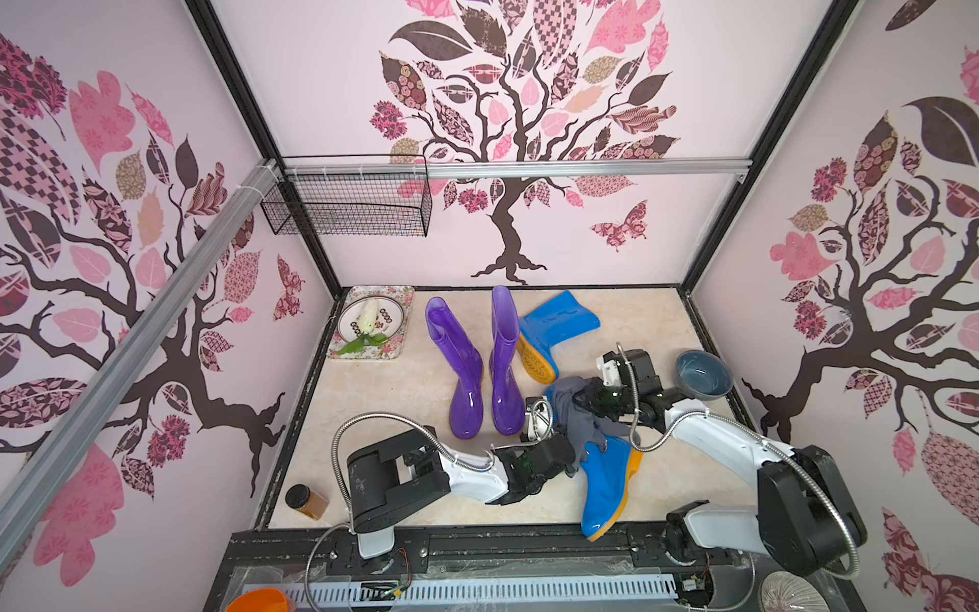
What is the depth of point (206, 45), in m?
0.712
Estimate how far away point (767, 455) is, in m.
0.468
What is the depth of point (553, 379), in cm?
95.3
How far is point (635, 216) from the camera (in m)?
1.105
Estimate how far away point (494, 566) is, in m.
0.738
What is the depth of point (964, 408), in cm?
54.1
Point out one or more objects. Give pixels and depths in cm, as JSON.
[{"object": "black base rail", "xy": [297, 556], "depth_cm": 75.5}, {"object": "white slotted cable duct", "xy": [336, 597], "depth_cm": 70.7}, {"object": "black wire basket", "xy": [339, 206], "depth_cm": 123.4}, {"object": "grey-blue bowl", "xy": [702, 377], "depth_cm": 100.4}, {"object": "floral square tray", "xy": [374, 322], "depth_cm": 110.0}, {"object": "brown cylinder bottle", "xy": [307, 502], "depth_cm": 73.1}]
